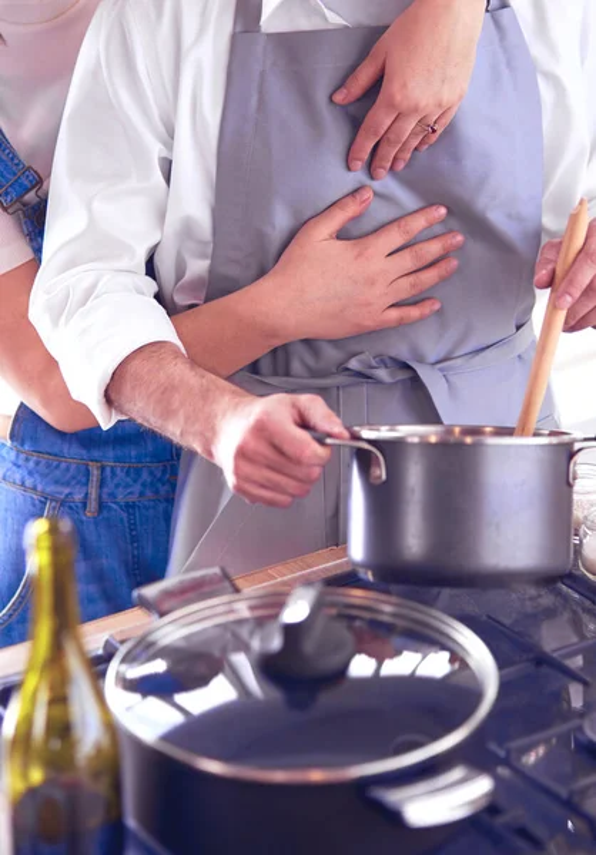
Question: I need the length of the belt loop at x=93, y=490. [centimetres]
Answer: 6

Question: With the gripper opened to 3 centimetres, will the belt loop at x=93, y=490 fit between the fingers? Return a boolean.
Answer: true

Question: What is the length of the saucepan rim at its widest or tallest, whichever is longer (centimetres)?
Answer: 18

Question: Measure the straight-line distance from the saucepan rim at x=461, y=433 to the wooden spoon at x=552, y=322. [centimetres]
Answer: 13

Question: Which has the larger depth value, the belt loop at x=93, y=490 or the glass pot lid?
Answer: belt loop

